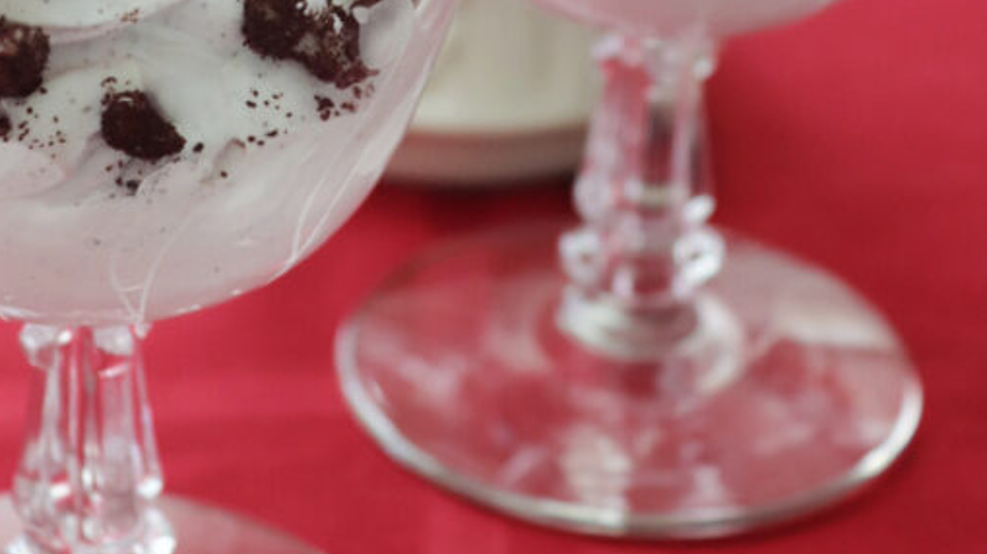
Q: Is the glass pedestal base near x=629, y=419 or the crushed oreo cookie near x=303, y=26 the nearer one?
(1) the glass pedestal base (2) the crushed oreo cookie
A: 2
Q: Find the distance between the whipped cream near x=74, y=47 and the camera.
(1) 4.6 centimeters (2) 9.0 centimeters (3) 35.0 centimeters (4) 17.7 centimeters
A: 3
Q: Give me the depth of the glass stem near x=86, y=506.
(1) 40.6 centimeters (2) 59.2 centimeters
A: 1
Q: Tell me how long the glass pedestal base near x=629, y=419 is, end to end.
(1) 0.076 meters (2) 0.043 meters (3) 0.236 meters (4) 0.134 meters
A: 1
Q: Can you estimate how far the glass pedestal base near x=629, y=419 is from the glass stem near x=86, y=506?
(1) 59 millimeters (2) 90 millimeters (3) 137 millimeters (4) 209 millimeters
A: 2
